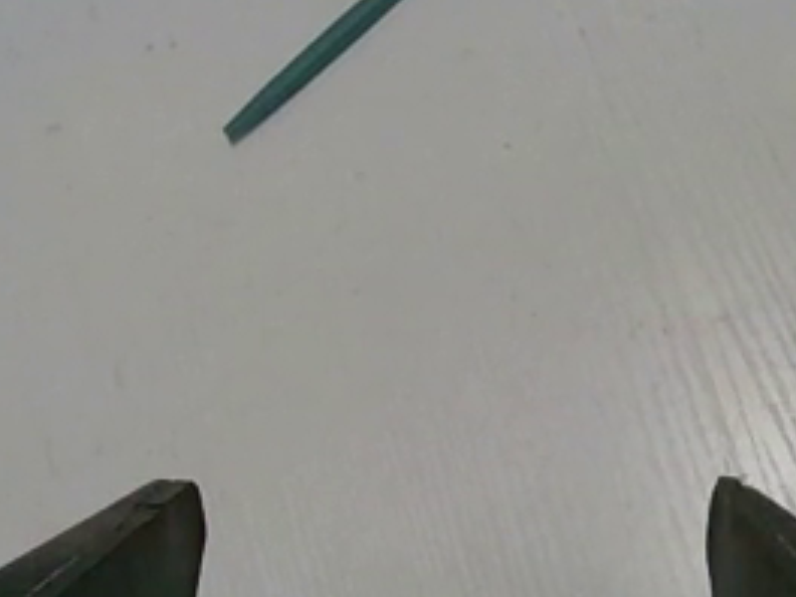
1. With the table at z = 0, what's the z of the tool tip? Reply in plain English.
I'd estimate 18.9 centimetres.
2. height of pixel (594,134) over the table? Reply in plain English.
Its height is 0.0 centimetres.
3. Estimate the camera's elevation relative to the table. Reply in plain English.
The camera is at 33.1 centimetres.
